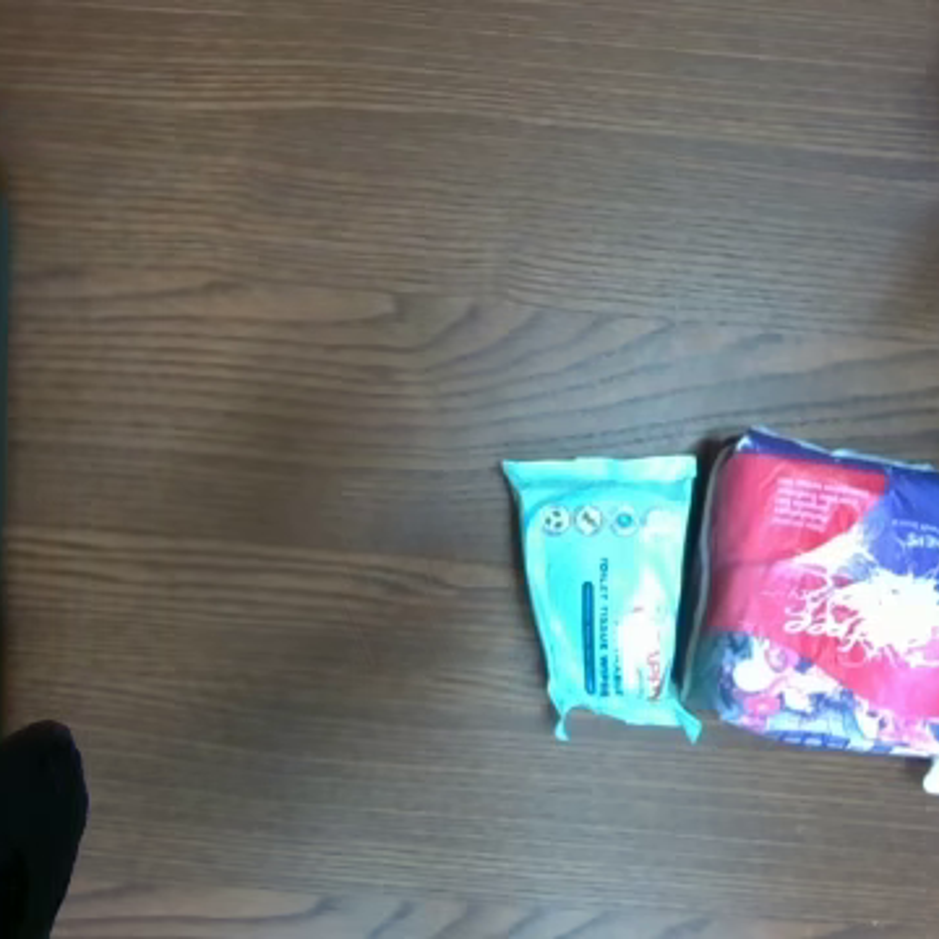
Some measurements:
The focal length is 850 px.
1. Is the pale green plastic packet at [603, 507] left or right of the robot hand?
right
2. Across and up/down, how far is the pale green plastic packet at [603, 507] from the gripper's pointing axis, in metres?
right 0.041 meters; down 0.108 meters
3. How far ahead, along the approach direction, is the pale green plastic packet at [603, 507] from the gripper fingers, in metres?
0.263 meters
